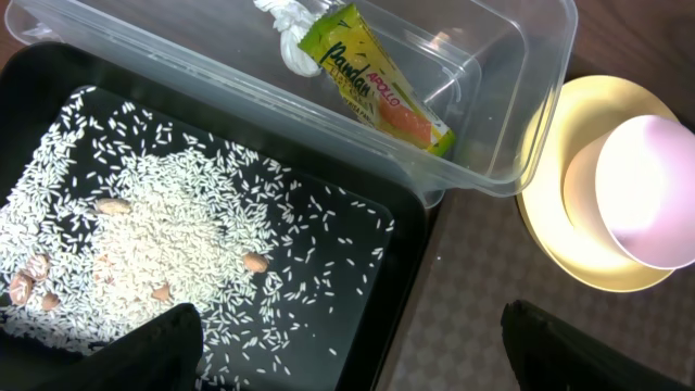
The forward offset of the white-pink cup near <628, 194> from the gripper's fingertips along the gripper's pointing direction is 20 cm.
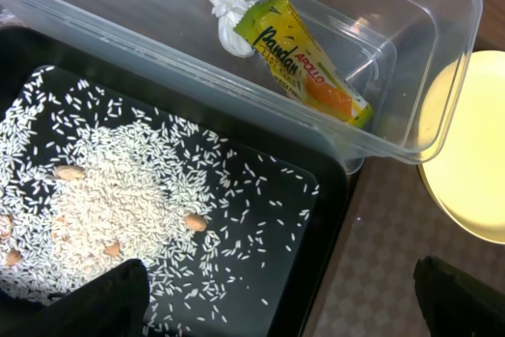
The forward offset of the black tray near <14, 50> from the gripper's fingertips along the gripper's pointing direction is 16 cm.
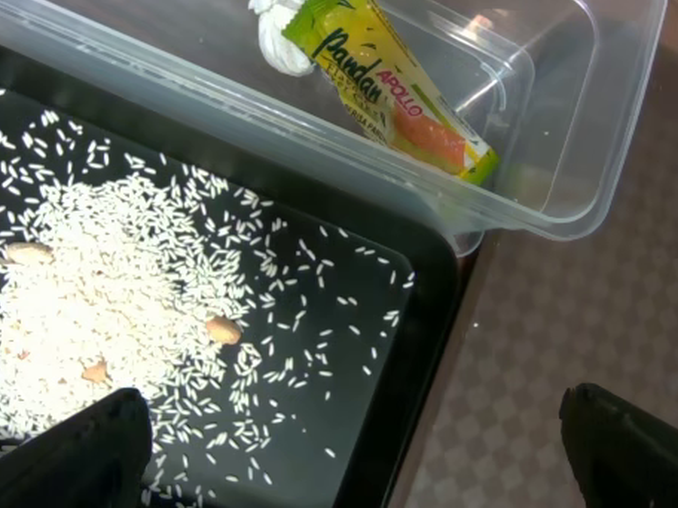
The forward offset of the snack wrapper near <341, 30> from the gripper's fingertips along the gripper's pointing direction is 18 cm.
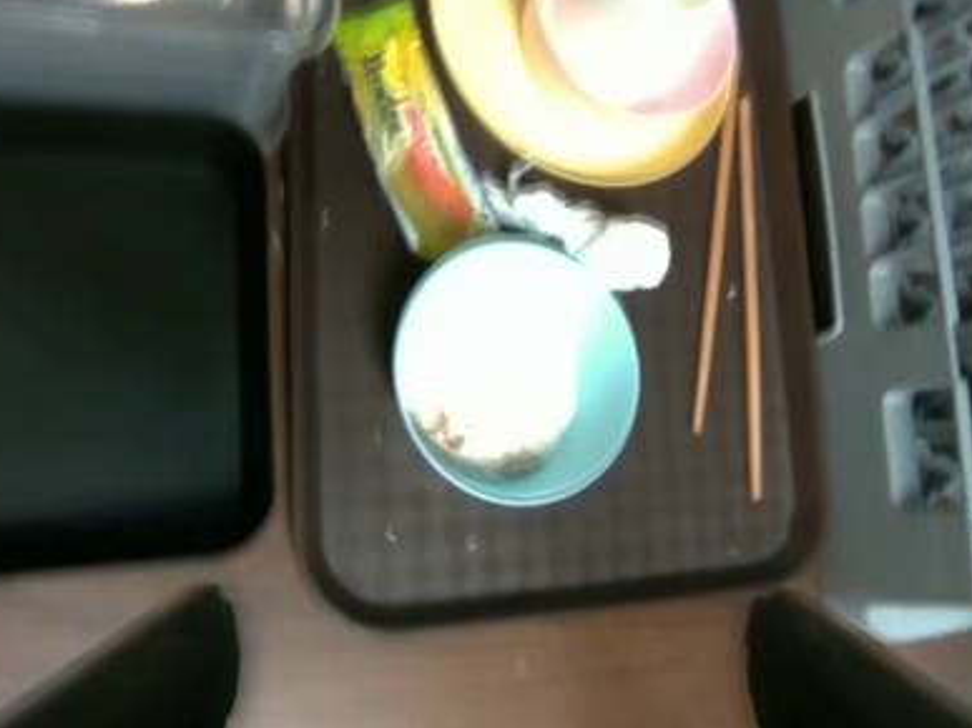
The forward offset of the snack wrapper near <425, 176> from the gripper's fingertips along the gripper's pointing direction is 33 cm.
